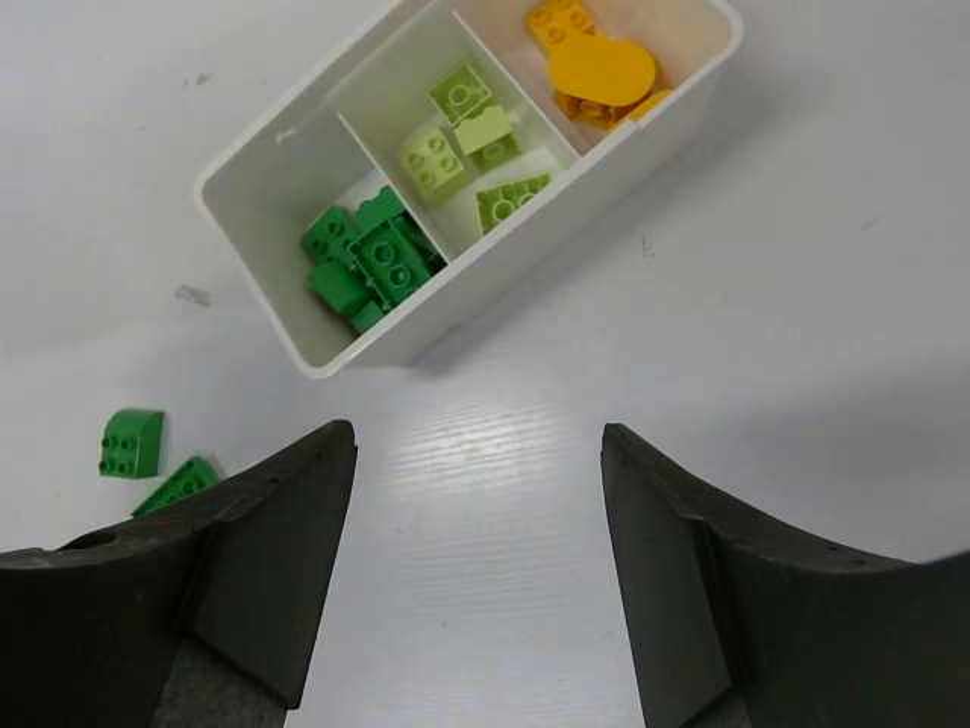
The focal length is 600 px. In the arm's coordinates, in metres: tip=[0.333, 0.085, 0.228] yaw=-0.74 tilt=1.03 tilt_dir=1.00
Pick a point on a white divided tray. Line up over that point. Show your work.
White divided tray: at (325, 147)
Spot straight below the gripper: (587, 438)
Error right in the image ~ -0.147 m
Error up in the image ~ 0.173 m
Image right, in the arm's axes = (cos(yaw), sin(yaw)) = (cos(-0.74), sin(-0.74)) = (0.738, -0.674)
Image up, in the arm's axes = (-sin(yaw), cos(yaw)) = (0.674, 0.738)
Move = error right * image right + error up * image up = -0.147 * (0.738, -0.674) + 0.173 * (0.674, 0.738) = (0.008, 0.227) m
New position = tip + move = (0.333, 0.085) + (0.008, 0.227) = (0.341, 0.312) m
Distance to move = sqrt(0.008**2 + 0.227**2) = 0.227 m
Lined up already (within 0.02 m)? 0.227 >= 0.02, so no
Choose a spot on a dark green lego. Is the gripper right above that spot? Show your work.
Dark green lego: at (132, 433)
Spot straight below the gripper: (587, 438)
Error right in the image ~ -0.308 m
Error up in the image ~ 0.002 m
Image right, in the arm's axes = (cos(yaw), sin(yaw)) = (cos(-0.74), sin(-0.74)) = (0.738, -0.674)
Image up, in the arm's axes = (-sin(yaw), cos(yaw)) = (0.674, 0.738)
Move = error right * image right + error up * image up = -0.308 * (0.738, -0.674) + 0.002 * (0.674, 0.738) = (-0.226, 0.209) m
New position = tip + move = (0.333, 0.085) + (-0.226, 0.209) = (0.107, 0.294) m
Distance to move = sqrt((-0.226)**2 + 0.209**2) = 0.308 m
Lined up (within 0.02 m)? 0.308 >= 0.02, so no
